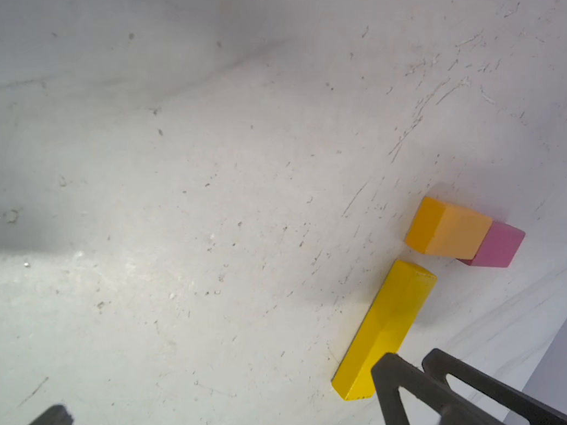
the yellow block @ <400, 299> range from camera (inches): 8.6
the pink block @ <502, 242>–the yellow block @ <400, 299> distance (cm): 10.0
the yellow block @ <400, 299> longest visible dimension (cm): 9.5
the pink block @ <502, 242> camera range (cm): 25.9
